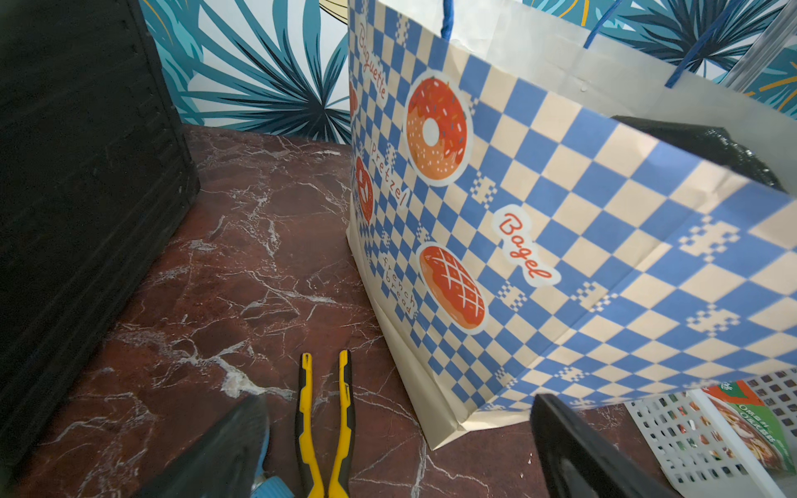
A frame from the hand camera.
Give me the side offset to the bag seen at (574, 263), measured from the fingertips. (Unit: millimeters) right by 70mm
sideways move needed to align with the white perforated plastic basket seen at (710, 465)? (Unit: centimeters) right by 27.0cm
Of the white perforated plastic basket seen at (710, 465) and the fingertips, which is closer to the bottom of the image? the white perforated plastic basket seen at (710, 465)
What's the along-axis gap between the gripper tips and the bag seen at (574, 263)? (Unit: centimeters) 3.4cm
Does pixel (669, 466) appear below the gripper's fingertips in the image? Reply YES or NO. YES
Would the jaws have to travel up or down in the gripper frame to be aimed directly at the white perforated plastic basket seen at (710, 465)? down
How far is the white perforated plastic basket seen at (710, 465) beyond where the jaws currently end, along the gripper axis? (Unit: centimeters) 7.2cm
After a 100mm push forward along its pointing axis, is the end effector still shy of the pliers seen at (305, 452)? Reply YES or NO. NO
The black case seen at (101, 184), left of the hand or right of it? left
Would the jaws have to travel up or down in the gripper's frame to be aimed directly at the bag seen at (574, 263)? up
